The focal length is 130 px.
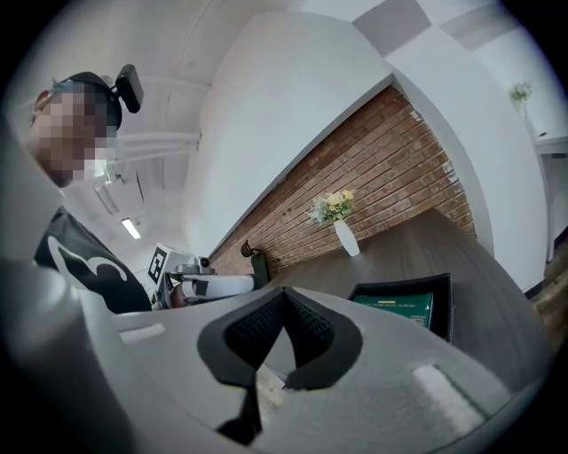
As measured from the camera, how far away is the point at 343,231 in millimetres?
660

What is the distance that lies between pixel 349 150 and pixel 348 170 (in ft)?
0.39

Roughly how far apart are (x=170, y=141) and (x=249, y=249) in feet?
5.81

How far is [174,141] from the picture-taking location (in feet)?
4.28

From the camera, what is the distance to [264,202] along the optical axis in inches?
49.31

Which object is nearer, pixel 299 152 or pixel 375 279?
pixel 375 279

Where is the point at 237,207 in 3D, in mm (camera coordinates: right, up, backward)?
(-486, 178, -1334)

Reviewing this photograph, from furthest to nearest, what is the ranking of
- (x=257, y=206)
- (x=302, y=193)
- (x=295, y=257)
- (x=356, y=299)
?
(x=257, y=206)
(x=295, y=257)
(x=302, y=193)
(x=356, y=299)

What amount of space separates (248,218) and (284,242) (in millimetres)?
544

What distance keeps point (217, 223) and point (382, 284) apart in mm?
1917

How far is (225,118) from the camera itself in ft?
3.48

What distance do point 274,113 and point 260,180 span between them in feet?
1.62

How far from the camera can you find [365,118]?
55.3 cm

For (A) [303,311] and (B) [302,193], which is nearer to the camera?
(A) [303,311]

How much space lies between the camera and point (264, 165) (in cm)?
94.4

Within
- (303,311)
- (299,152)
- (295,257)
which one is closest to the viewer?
(303,311)

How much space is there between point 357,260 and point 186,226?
426.1 centimetres

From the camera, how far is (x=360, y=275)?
0.46 metres

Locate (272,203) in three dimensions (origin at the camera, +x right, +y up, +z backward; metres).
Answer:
(-0.113, 0.196, -1.194)

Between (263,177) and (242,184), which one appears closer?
(263,177)

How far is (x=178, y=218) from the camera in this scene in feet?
11.81

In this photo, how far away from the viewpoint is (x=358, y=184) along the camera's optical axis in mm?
710

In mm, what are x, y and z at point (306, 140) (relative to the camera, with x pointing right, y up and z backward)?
(127, 488, -693)
